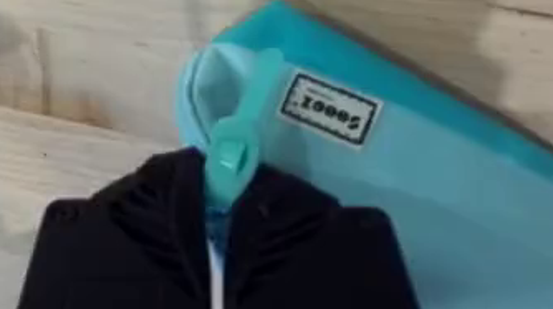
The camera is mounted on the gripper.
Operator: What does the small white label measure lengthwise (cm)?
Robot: 3.1 cm
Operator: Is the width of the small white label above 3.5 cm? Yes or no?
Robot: no
